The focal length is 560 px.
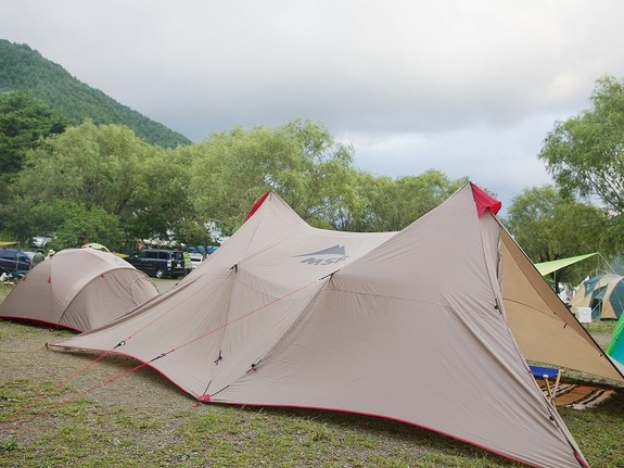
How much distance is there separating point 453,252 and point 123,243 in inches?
1243

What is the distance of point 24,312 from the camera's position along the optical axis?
11.3 meters

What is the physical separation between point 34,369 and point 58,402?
1.74m

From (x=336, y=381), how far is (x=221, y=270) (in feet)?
9.26

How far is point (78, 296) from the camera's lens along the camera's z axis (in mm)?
10764

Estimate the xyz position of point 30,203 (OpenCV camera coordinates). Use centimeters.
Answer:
(-1515, -164, 3029)

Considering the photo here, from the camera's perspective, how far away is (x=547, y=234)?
94.9 ft

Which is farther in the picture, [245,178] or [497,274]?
[245,178]

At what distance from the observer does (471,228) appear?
19.9 ft

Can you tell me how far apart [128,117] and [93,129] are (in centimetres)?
2101

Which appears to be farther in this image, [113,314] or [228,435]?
[113,314]

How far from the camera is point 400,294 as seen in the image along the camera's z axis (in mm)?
5777

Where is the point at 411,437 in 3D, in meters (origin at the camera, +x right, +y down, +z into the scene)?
(0.91, 1.86, 5.13)

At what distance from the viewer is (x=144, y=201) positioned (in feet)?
114

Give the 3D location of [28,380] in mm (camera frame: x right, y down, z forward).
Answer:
(-3312, 1713, 6571)

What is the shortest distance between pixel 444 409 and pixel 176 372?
10.7ft

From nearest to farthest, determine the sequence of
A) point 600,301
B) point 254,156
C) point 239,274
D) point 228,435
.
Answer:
point 228,435, point 239,274, point 600,301, point 254,156

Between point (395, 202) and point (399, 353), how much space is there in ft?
112

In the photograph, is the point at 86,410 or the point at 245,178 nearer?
the point at 86,410

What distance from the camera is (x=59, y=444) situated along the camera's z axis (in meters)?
4.53

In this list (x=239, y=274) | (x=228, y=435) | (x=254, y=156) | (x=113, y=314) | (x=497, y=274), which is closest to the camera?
(x=228, y=435)

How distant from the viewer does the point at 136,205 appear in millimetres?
35336

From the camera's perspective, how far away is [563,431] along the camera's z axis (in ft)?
14.8
